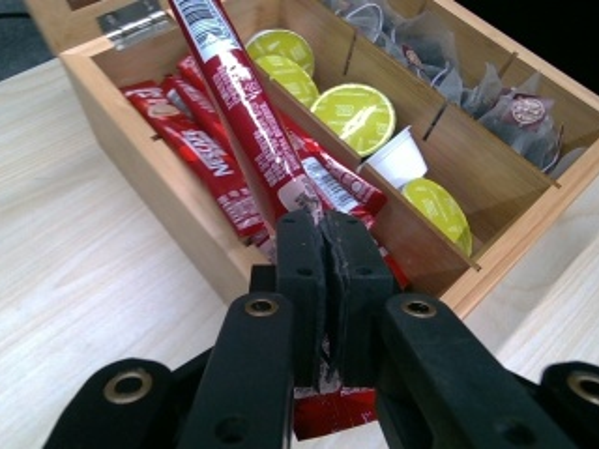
**Which lies at the greater depth: the point at (319, 373) or the point at (188, 264)?**
the point at (188, 264)

**Which lies at the greater depth: the point at (23, 216) or the point at (169, 199)?**
the point at (23, 216)

**Which lies at the greater depth: the point at (336, 362) or the point at (102, 96)?**
the point at (102, 96)

**Checking: how far is the point at (160, 219) from my camera right now? A rough figure will do.**
approx. 25 cm

**Q: distance between the point at (169, 199) and the point at (319, 373)? A rough figure will do.**
approx. 13 cm

**Estimate the true distance between the point at (336, 362) and the point at (160, 219). A rough figure will do.**
approx. 19 cm

**How far off is the point at (188, 264) from the point at (102, 96)? A rough figure will do.**
approx. 10 cm

